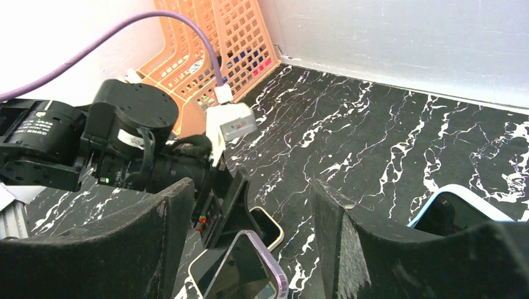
[INFO] the phone at pixel x=250, y=277 distance from fingertips: 0.135 metres
